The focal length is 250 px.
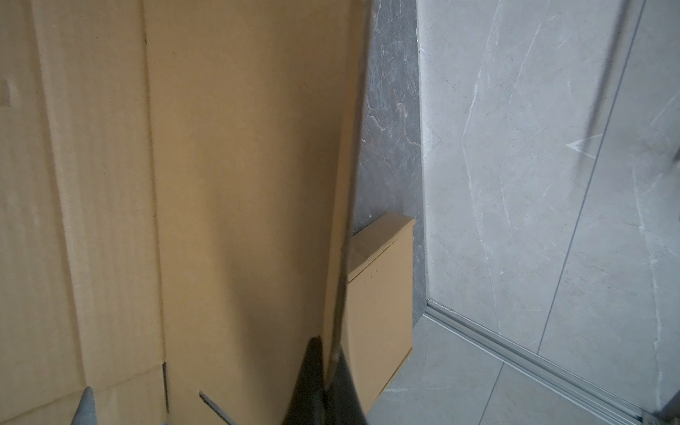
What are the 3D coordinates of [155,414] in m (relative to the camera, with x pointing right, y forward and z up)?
(-0.161, 0.207, -0.165)

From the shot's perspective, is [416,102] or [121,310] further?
[416,102]

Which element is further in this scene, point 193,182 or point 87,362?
point 87,362

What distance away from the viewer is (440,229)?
566mm

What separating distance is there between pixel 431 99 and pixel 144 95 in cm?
41.7

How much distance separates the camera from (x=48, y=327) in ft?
0.494

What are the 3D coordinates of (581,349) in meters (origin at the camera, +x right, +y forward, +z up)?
(0.445, 0.487, -0.236)

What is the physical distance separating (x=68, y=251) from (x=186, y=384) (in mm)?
123

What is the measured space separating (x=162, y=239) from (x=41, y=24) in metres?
0.131

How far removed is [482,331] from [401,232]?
43.4 cm

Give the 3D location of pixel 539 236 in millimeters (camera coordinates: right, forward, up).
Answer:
(332, 435, -38)

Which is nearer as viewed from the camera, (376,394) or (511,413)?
(376,394)

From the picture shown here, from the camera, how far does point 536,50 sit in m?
0.328

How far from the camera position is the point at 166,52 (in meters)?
0.141

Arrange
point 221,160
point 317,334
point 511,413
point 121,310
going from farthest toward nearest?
point 511,413 → point 121,310 → point 221,160 → point 317,334

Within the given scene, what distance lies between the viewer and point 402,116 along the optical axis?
1.285ft

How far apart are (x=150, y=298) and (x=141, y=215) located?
0.062 m

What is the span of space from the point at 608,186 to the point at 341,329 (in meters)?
0.445

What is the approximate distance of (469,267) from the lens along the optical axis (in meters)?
0.565

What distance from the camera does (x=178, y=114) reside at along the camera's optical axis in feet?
0.472

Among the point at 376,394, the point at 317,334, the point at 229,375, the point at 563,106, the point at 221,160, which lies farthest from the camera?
the point at 376,394

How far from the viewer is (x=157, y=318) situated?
0.623 feet

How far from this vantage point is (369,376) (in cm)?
40.0
